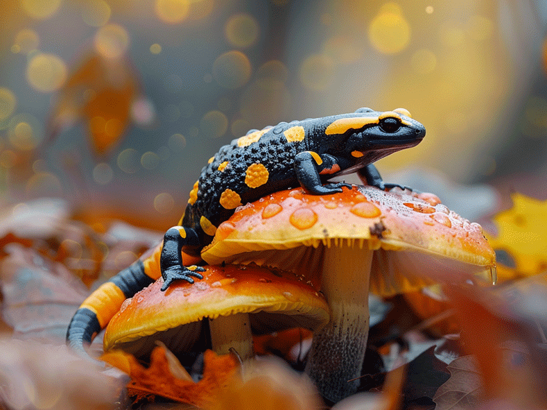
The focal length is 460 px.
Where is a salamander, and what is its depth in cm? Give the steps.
Pixel: (247, 185)
Edges: (66, 335), (405, 110)
Size in the image = √((405 - 66)² + (335 - 110)²) = 407 px
Real size ≈ 14.9 cm
Distance from the camera = focal length · real size / size in the image = 460 · 14.9 / 407 = 16.8 cm
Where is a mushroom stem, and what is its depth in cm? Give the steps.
Pixel: (342, 323)
Edges: (333, 401), (351, 241)
Size in the image = √((351 - 333)² + (401 - 241)²) = 161 px
Real size ≈ 5.9 cm
Distance from the camera = focal length · real size / size in the image = 460 · 5.9 / 161 = 16.9 cm
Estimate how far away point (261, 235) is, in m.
0.136
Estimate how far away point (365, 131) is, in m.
0.164
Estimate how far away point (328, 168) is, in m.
0.166
